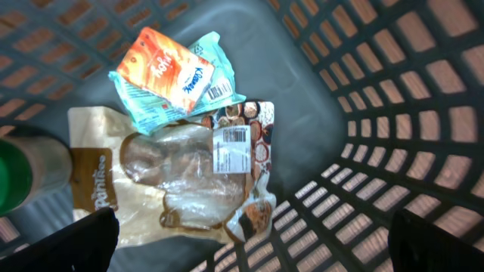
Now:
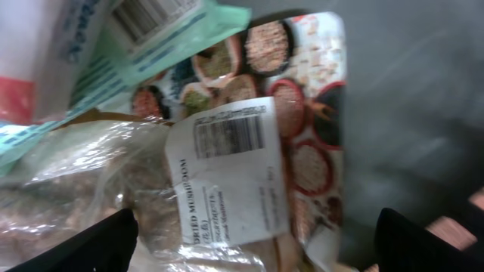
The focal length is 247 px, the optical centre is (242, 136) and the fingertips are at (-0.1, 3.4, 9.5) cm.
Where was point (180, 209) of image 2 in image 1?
[213, 158]
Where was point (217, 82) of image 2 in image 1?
[232, 118]
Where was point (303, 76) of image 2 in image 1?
[261, 120]
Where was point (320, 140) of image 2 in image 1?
[265, 142]
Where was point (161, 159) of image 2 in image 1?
[208, 140]
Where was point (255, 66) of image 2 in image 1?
[246, 115]
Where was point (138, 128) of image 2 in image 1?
[202, 128]
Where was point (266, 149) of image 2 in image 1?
[245, 142]
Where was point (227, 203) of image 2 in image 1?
[231, 158]
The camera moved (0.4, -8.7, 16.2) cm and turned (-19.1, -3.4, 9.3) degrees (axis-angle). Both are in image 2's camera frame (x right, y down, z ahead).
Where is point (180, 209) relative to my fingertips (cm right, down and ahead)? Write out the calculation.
In image 1: (213, 158)
Lens distortion: small
With the camera's turn undone = (213, 158) rotated by (19.1, 3.4, -9.3) degrees = (225, 78)
Parallax in y = 78 - 209 = -131 px
Pixels from centre = 78 - 136 = -58 px
Depth = (focal length * move down - pixels from centre * move ahead) / parallax = (247 * (-8.7) - (-58) * 16.2) / (-131) = (-2148.9 - (-939.6)) / (-131) = -1209.3 / (-131) = 9.2 cm
Right of the camera = (x - centre x) * depth / focal length = (180 - 242) * 9.2 / 247 = -2.3 cm
Down from the camera = (y - centre y) * depth / focal length = (209 - 136) * 9.2 / 247 = 2.7 cm
Offset = (right, down, depth) - fingertips = (-2.3, 2.7, 9.2) - (-0.1, 3.4, 9.5) = (-2.2, -0.7, -0.3) cm
Between the fingers? maybe
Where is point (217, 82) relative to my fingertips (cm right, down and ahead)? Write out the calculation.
In image 1: (232, 118)
Lens distortion: small
With the camera's turn undone = (232, 118) rotated by (19.1, 3.4, -9.3) degrees = (236, 31)
Parallax in y = 31 - 82 = -51 px
Pixels from centre = 31 - 136 = -105 px
Depth = (focal length * move down - pixels from centre * move ahead) / parallax = (247 * (-8.7) - (-105) * 16.2) / (-51) = (-2148.9 - (-1701)) / (-51) = -447.9 / (-51) = 8.8 cm
Right of the camera = (x - centre x) * depth / focal length = (217 - 242) * 8.8 / 247 = -0.9 cm
Down from the camera = (y - centre y) * depth / focal length = (82 - 136) * 8.8 / 247 = -1.9 cm
Offset = (right, down, depth) - fingertips = (-0.9, -1.9, 8.8) - (-0.1, 3.4, 9.5) = (-0.8, -5.3, -0.7) cm
Between the fingers? no
